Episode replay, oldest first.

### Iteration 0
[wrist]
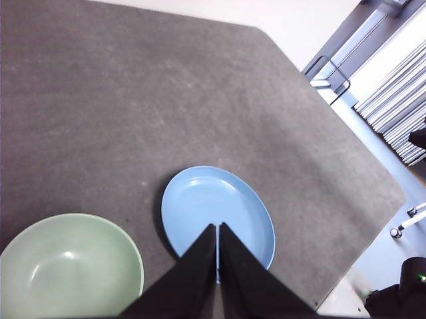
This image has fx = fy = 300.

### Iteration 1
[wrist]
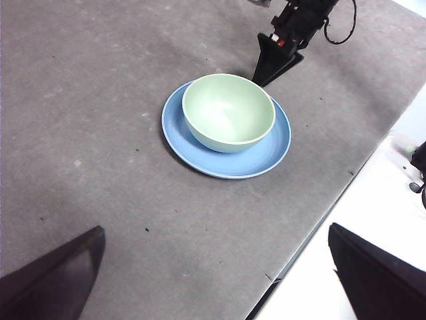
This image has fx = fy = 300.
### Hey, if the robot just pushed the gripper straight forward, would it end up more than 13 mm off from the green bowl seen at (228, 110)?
Yes.

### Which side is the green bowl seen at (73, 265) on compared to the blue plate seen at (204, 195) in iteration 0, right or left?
Left.

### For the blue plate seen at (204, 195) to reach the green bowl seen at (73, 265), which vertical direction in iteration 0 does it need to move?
Down.

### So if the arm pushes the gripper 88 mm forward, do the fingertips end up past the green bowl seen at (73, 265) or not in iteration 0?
No.

